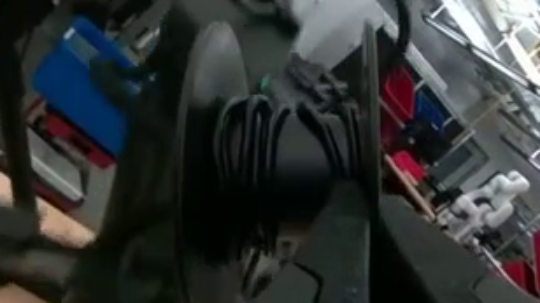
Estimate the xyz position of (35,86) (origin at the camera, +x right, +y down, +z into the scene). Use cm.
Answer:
(-81.2, -23.0, 203.8)

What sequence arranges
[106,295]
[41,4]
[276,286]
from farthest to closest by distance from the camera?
[41,4], [106,295], [276,286]

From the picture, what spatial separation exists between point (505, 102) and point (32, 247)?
17.689 ft

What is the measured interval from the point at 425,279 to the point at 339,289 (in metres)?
0.012

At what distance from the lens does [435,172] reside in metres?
4.871

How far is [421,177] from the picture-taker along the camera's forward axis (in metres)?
4.507

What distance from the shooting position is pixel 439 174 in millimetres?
4878

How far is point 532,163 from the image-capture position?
4963mm

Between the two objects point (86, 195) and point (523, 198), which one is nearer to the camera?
point (86, 195)

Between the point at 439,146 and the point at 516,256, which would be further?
the point at 439,146

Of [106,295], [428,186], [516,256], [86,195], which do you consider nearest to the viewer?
[106,295]

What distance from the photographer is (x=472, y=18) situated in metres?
5.002

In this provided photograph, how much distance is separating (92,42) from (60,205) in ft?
2.032

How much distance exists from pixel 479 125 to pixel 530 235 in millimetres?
2009

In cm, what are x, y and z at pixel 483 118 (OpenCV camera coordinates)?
(198.3, -31.0, 511.4)

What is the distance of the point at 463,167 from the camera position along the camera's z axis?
4.952 metres

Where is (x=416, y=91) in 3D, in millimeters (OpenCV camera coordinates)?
(1371, -558, 5179)

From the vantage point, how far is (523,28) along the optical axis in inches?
186.81

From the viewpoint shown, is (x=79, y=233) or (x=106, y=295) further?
(x=79, y=233)

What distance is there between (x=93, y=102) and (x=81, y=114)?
0.067m

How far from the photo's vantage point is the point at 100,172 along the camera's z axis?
2590mm

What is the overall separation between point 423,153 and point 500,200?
1471 mm

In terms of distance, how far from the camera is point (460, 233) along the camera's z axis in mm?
3586
